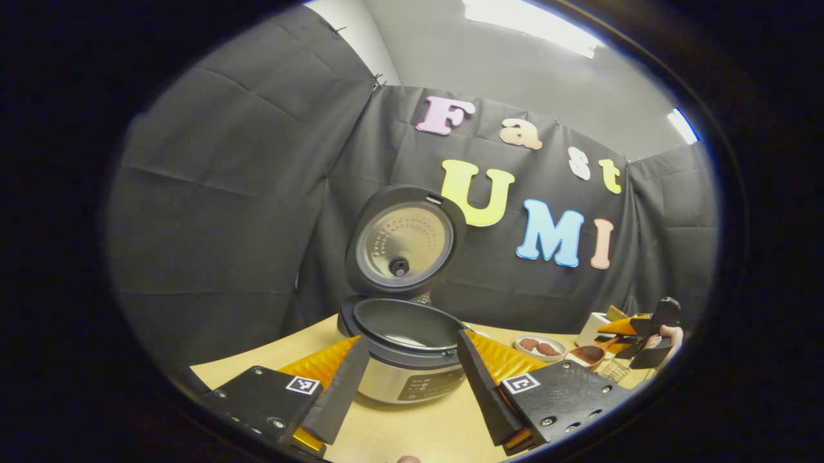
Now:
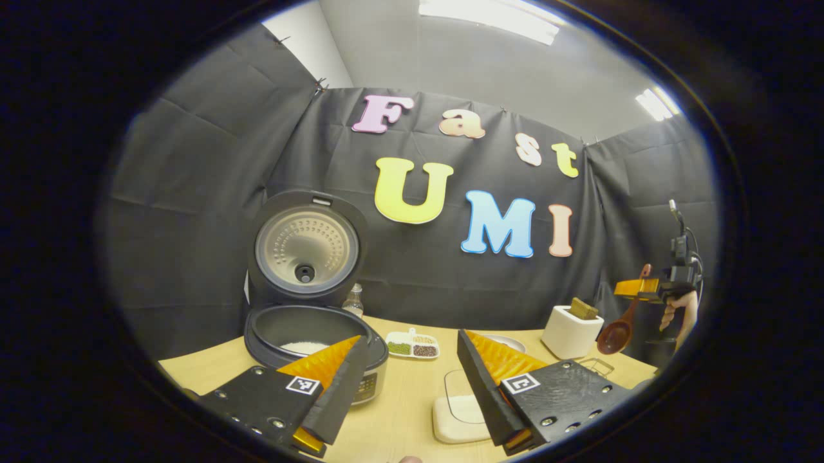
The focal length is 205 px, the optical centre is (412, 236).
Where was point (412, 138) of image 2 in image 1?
[475, 143]
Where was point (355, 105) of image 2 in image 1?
[417, 104]
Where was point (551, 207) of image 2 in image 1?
[596, 221]
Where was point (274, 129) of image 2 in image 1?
[337, 120]
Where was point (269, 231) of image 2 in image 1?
[375, 224]
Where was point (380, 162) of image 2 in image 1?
[446, 163]
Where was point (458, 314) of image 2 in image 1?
[508, 316]
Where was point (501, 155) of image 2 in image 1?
[556, 167]
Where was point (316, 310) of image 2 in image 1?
[406, 305]
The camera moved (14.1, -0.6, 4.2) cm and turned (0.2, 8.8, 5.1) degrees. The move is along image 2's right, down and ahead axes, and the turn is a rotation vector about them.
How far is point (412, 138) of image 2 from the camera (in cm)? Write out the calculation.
In image 1: (475, 143)
Lens distortion: too large to triangulate
Depth by eye ≈ 95.5 cm
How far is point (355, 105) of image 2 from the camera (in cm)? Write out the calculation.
In image 1: (417, 104)
Lens distortion: too large to triangulate
Depth by eye ≈ 97.3 cm
